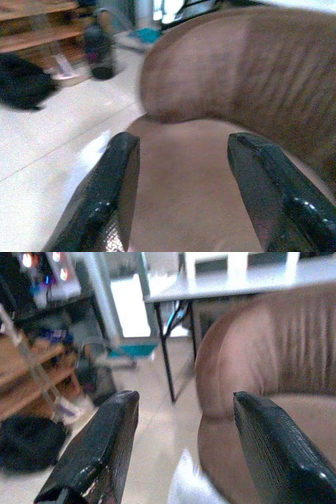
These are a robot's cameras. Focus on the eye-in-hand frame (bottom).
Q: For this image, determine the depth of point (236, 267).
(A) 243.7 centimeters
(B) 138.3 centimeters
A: (B)
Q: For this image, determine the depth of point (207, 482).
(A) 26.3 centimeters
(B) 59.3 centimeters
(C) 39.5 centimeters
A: (B)
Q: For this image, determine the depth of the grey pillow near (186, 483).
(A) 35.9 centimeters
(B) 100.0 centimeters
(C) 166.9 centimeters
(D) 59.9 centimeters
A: (D)
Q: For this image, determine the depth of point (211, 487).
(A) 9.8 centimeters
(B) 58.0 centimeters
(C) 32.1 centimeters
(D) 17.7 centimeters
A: (B)
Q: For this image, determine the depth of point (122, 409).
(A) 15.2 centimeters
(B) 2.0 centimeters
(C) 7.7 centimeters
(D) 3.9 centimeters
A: (C)
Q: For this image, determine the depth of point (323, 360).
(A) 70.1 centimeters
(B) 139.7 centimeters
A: (A)
